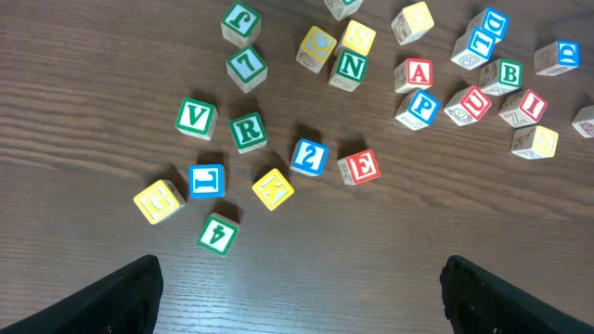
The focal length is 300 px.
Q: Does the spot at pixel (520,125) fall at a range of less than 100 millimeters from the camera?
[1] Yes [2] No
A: [2]
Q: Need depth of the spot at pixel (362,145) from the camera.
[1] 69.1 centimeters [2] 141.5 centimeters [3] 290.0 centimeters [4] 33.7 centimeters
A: [4]
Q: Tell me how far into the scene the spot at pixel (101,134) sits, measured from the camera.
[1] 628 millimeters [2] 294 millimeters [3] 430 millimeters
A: [2]
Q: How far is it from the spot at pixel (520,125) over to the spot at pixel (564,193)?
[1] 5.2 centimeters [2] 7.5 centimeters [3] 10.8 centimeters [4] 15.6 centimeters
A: [3]
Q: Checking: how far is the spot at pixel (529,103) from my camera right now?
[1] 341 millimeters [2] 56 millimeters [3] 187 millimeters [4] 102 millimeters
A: [1]
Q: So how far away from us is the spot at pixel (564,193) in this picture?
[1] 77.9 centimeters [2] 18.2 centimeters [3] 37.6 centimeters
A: [3]
